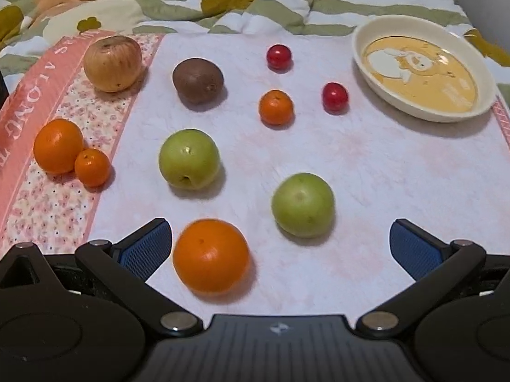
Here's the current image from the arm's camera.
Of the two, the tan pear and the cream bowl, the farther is the cream bowl.
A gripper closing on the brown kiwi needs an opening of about 53 millimetres.
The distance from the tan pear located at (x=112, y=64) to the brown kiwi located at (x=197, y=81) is 102 millimetres.
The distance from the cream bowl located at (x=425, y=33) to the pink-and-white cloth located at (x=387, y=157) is 235 millimetres.
